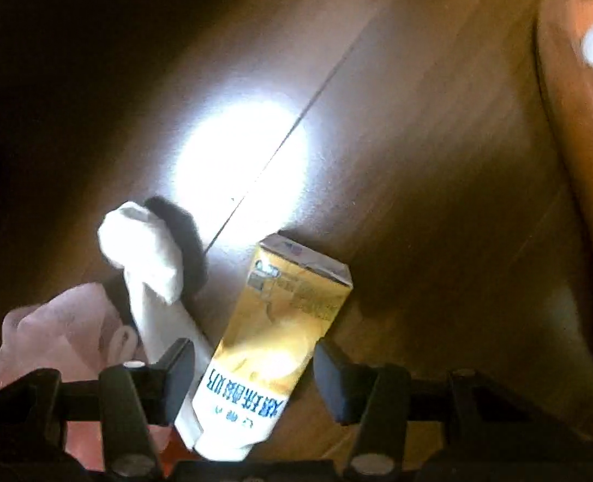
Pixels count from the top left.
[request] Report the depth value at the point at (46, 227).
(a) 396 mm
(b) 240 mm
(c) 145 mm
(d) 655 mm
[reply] b
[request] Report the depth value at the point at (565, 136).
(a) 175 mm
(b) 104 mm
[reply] a
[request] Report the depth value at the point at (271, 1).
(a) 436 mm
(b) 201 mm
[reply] b
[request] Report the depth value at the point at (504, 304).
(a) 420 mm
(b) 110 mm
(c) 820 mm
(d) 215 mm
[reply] d
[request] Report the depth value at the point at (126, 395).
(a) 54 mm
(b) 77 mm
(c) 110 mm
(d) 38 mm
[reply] b
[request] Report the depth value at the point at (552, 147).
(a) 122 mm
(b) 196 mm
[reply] b
